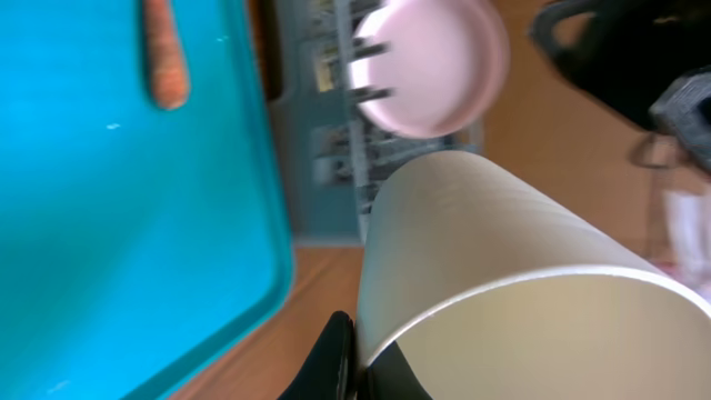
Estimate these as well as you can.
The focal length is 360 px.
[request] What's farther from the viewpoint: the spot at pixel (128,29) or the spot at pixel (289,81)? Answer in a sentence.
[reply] The spot at pixel (289,81) is further away.
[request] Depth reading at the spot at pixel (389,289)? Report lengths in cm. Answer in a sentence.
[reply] The spot at pixel (389,289) sits about 7.4 cm away.
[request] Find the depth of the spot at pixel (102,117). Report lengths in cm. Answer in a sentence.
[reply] The spot at pixel (102,117) sits about 25.4 cm away.
